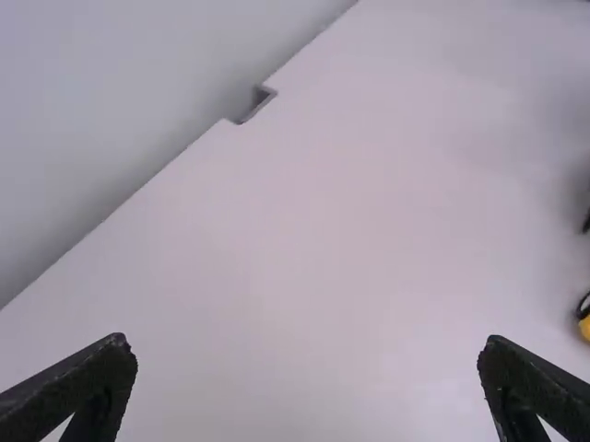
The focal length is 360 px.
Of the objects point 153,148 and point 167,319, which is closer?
point 167,319

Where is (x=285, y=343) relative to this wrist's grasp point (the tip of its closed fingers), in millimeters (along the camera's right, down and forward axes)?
(-14, 56, 177)

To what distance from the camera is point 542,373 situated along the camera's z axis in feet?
0.23

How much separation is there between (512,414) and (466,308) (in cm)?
20.0

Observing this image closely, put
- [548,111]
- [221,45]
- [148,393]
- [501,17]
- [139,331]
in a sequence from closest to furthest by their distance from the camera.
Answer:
1. [148,393]
2. [139,331]
3. [548,111]
4. [221,45]
5. [501,17]

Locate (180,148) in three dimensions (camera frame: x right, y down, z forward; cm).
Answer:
(-14.4, -8.9, 42.2)

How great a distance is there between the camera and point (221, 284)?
0.31m

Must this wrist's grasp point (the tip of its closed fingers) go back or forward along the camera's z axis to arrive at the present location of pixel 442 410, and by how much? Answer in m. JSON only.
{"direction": "forward", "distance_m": 0.140}

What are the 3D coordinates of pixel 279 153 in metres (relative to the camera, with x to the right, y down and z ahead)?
(-0.024, -0.074, 0.376)

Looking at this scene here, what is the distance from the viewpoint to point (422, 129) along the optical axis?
0.36m

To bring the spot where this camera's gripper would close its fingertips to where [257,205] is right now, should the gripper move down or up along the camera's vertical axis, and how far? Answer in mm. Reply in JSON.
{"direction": "up", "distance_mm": 52}

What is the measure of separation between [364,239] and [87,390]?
0.25m

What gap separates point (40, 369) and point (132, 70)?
0.27m

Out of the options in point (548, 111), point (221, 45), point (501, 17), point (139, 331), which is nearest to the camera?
point (139, 331)

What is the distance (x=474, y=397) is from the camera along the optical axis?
23.6 centimetres

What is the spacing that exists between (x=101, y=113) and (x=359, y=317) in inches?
11.70

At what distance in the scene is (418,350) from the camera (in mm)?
256

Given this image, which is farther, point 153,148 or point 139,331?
point 153,148

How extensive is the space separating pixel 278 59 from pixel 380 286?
34.2 centimetres

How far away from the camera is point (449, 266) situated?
286 millimetres

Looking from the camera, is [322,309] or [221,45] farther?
[221,45]

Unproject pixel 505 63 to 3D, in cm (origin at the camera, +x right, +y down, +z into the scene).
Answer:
(22.8, -18.1, 40.0)

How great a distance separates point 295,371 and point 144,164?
0.911 feet

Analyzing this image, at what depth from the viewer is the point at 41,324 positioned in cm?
30.9

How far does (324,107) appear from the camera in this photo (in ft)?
1.32

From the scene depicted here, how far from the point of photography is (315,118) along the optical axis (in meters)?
0.40

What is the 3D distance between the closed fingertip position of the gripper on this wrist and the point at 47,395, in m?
0.06
